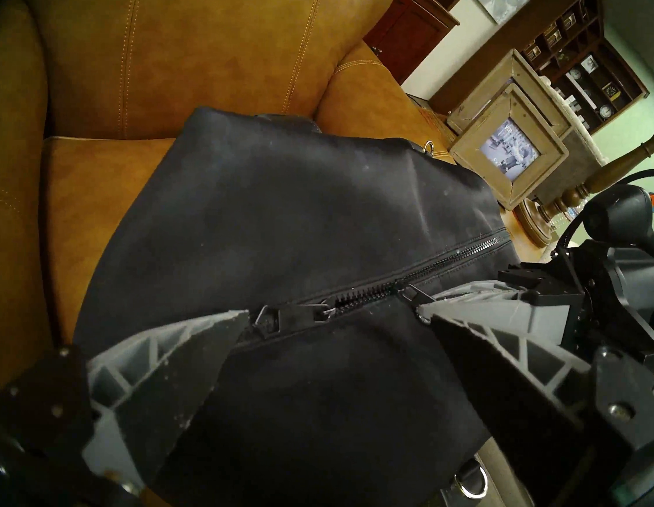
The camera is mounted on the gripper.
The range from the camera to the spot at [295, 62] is 48 centimetres.
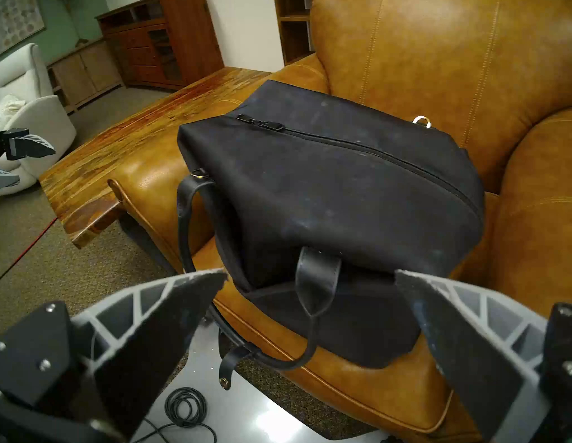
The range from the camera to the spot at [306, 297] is 24 centimetres.
